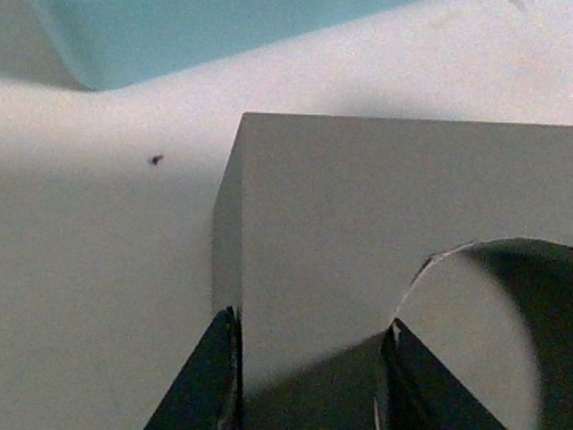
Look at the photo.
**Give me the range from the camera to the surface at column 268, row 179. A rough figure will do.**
Close to 10 centimeters.

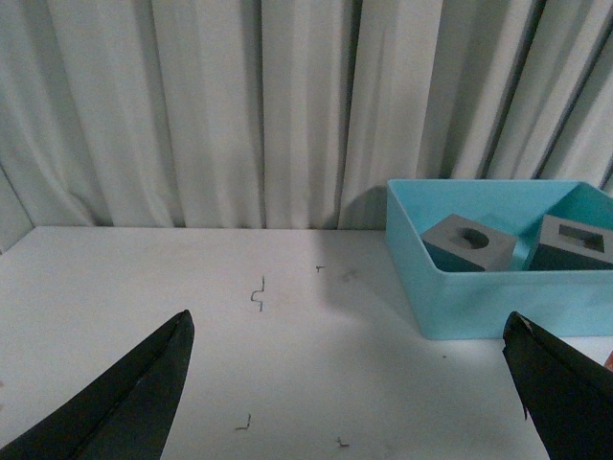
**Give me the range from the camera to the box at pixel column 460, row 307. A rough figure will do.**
Close to 40 centimeters.

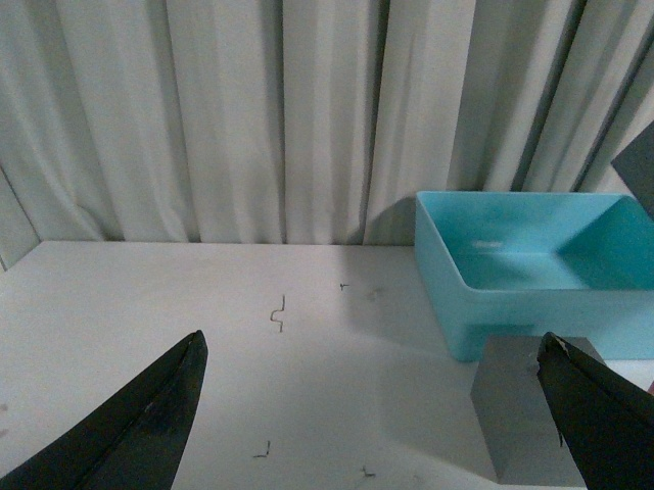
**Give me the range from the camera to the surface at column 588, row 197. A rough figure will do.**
Close to 59 centimeters.

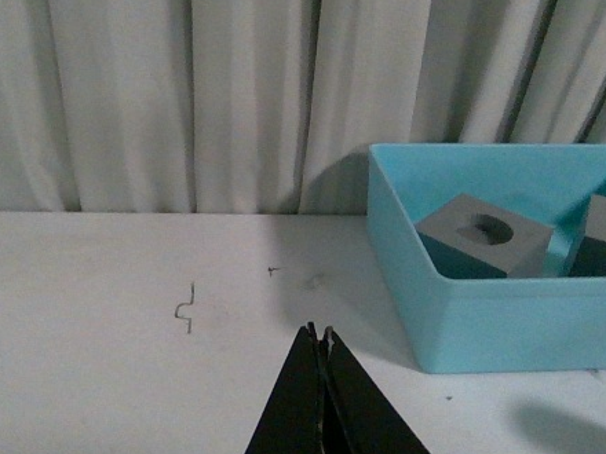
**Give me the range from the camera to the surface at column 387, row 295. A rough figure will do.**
Close to 54 centimeters.

